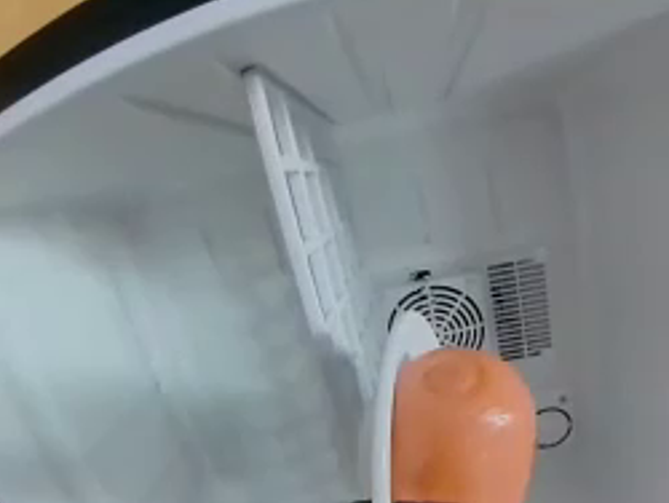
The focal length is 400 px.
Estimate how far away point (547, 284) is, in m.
0.317
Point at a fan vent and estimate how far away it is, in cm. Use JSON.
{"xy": [453, 314], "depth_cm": 32.3}
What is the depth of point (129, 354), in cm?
30.3
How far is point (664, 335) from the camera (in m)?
0.210
